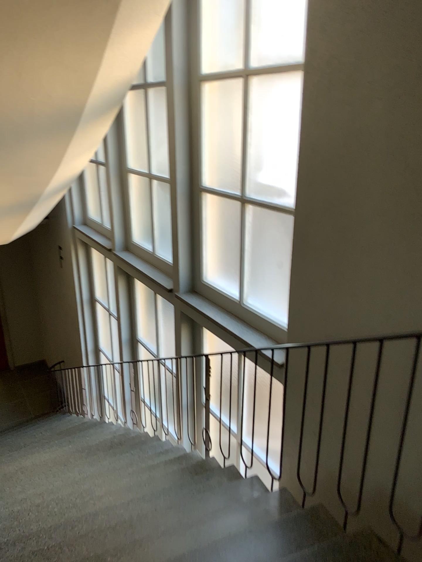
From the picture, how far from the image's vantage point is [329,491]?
248cm

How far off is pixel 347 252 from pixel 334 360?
1.99 feet

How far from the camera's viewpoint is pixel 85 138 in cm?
419

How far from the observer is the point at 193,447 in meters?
3.85

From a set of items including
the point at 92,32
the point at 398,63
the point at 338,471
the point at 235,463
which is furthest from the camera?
the point at 235,463

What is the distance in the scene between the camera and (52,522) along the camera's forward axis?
273cm

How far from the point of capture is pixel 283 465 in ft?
8.46

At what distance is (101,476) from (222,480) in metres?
1.10

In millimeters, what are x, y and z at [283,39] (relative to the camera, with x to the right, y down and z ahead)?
(458, -1469, 2904)

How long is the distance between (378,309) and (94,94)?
2.58 metres

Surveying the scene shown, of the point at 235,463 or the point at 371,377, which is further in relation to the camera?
the point at 235,463

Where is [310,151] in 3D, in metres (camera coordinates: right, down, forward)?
(0.52, -0.64, 2.41)

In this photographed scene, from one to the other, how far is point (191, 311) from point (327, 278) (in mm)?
1922

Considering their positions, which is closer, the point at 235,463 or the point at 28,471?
the point at 235,463

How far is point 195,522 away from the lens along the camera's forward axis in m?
2.35

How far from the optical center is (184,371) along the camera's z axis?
3996mm

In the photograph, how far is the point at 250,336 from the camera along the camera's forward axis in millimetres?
3514

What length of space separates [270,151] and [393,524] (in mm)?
2286

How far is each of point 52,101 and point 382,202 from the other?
2.48 meters

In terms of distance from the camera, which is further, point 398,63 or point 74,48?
point 74,48

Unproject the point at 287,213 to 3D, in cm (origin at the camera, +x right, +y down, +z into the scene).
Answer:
(52, -42, 312)

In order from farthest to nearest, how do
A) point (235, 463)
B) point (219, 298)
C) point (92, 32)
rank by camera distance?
point (219, 298) > point (235, 463) > point (92, 32)

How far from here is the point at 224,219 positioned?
379 centimetres
